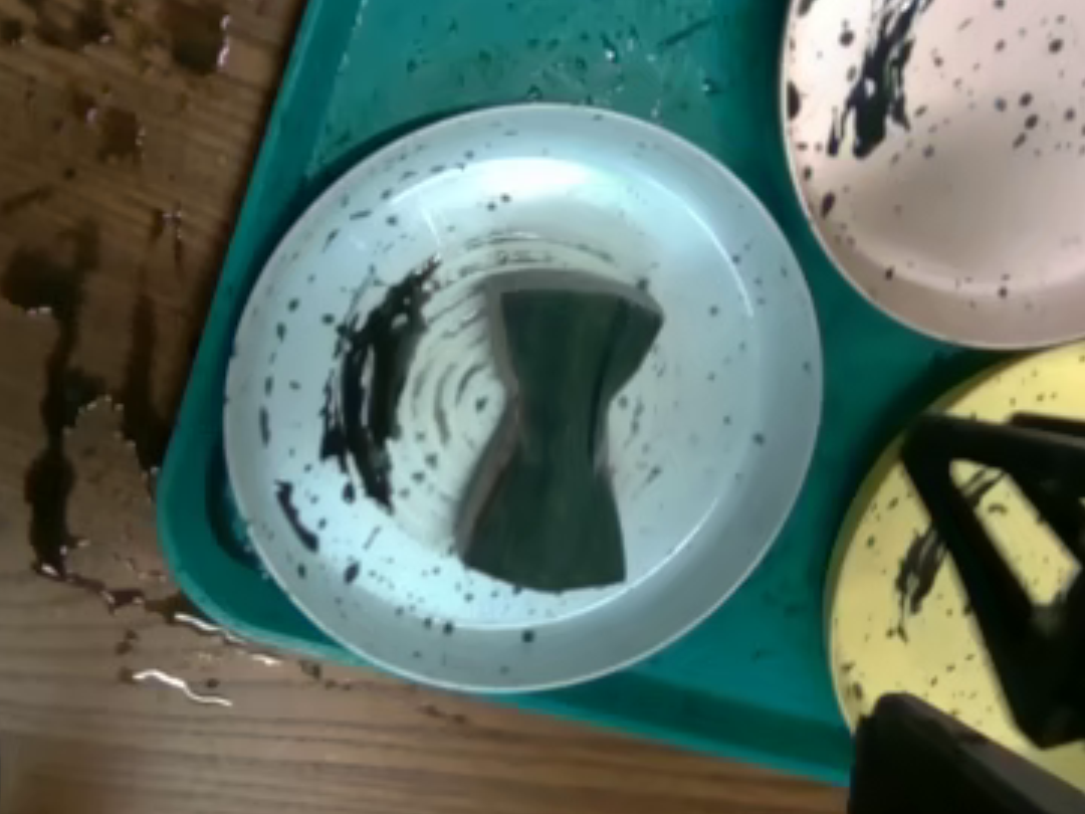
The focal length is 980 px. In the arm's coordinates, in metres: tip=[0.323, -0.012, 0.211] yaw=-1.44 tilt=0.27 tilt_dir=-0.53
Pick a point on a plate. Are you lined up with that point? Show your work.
Plate: pixel (525, 188)
Going straight down, the gripper lands at: (304, 337)
Error right in the image ≈ 0.067 m
Error up in the image ≈ 0.045 m
Image right, in the arm's axes = (cos(yaw), sin(yaw)) = (cos(-1.44), sin(-1.44)) = (0.130, -0.991)
Image up, in the arm's axes = (-sin(yaw), cos(yaw)) = (0.991, 0.130)
Move = error right × image right + error up × image up = 0.067 × (0.130, -0.991) + 0.045 × (0.991, 0.130) = (0.053, -0.061) m
New position = tip + move = (0.323, -0.012) + (0.053, -0.061) = (0.376, -0.073) m
Distance to move = √(0.053² + (-0.061)²) = 0.081 m
Lined up (within 0.02 m)? 0.081 ≥ 0.02, so no
